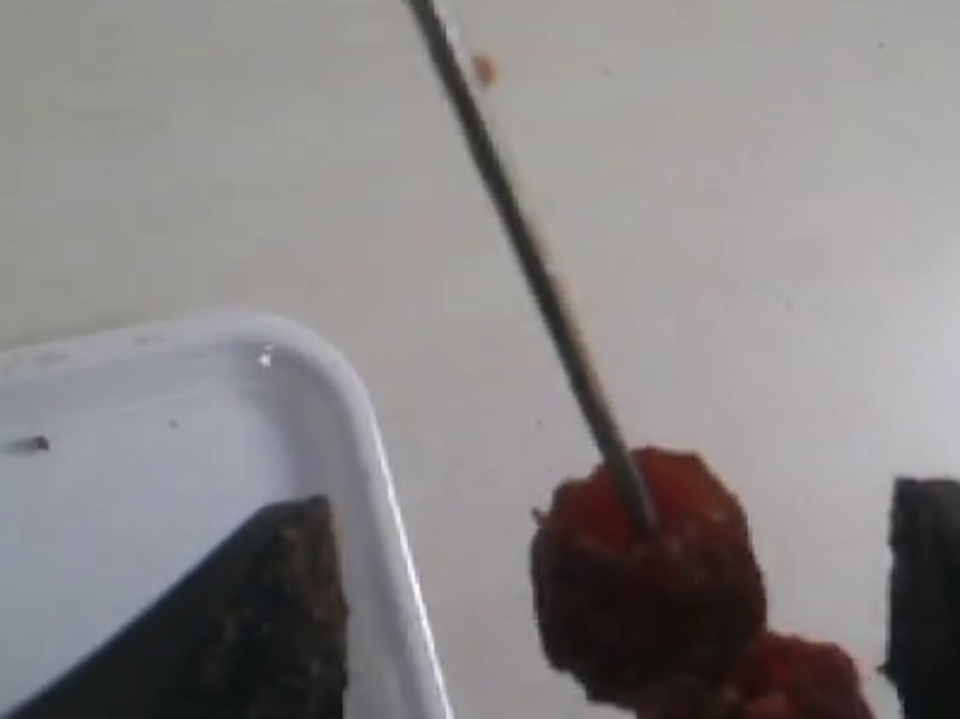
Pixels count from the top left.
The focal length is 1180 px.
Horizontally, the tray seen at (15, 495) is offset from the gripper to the left.
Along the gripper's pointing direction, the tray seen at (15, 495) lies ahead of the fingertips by 12 cm.
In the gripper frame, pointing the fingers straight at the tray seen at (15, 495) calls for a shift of 12 cm to the left and 6 cm down.
